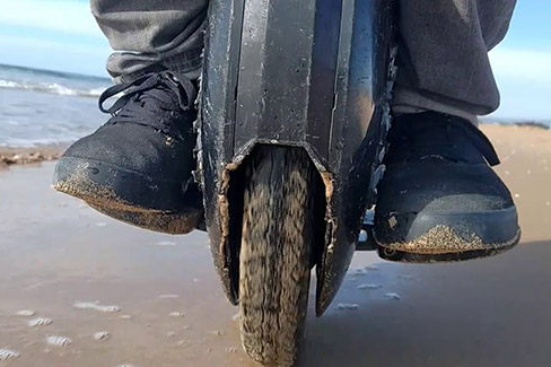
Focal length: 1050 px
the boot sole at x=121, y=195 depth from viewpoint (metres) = 0.839
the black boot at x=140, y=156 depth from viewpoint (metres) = 0.854
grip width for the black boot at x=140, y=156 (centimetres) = 9.7
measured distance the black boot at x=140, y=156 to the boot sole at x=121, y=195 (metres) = 0.038
